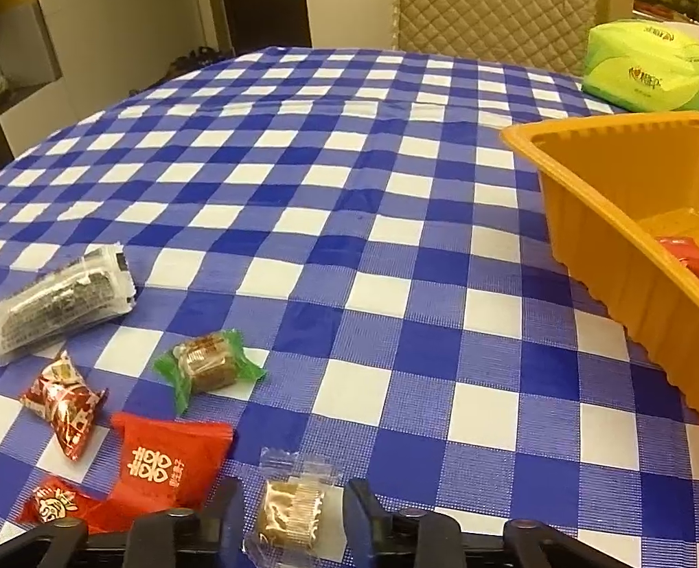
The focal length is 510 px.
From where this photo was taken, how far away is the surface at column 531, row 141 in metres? 0.240
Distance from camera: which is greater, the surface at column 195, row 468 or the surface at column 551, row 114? surface at column 551, row 114
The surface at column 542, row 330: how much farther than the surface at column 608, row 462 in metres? 0.052
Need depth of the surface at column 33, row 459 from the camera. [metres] 0.184
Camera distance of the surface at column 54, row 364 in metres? 0.203
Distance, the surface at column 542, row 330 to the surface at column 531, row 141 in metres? 0.093
